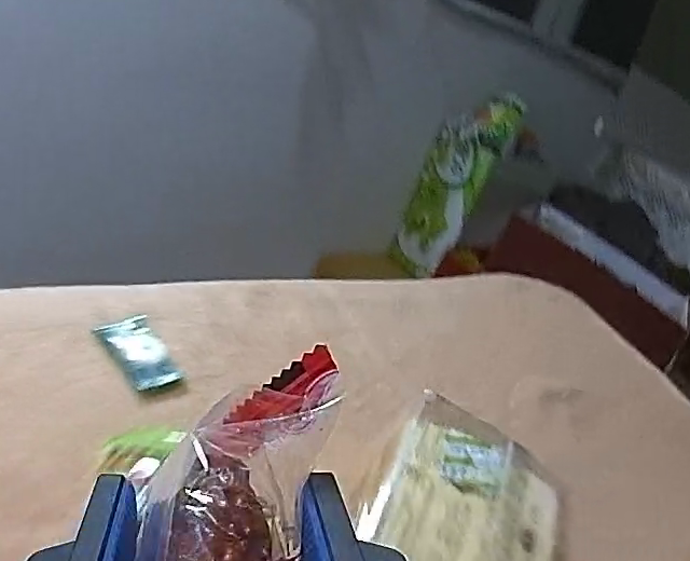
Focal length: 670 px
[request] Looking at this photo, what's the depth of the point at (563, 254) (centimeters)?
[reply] 89 centimetres.
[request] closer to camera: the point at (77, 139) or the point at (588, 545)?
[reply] The point at (588, 545).
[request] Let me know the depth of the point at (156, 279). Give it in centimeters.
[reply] 84 centimetres.
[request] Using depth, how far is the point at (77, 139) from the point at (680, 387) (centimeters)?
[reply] 138 centimetres.
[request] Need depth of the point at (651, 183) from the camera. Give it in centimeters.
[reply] 126 centimetres.
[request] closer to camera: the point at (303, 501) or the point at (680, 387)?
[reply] The point at (303, 501).
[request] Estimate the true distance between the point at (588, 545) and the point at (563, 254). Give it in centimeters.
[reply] 65 centimetres.
